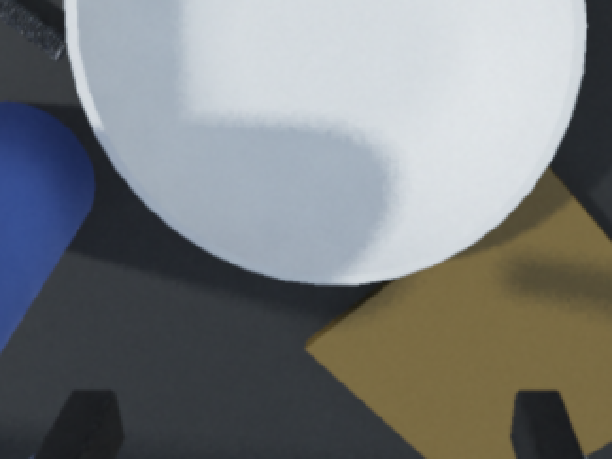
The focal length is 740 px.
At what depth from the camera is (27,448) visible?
1.015ft

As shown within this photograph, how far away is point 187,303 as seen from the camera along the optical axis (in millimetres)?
271

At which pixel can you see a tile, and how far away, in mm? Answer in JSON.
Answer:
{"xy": [510, 337], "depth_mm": 255}

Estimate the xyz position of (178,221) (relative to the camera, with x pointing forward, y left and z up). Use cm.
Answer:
(22.4, 3.7, 0.2)

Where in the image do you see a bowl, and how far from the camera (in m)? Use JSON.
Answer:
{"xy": [325, 29], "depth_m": 0.220}

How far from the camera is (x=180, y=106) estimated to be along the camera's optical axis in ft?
0.752

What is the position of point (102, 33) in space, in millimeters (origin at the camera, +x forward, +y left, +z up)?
(211, 55, 54)

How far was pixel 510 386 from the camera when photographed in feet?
0.865

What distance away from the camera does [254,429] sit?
0.960ft

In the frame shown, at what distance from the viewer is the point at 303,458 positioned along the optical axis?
29.6 centimetres

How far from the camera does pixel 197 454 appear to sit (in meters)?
0.301

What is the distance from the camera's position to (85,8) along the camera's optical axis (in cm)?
20.4
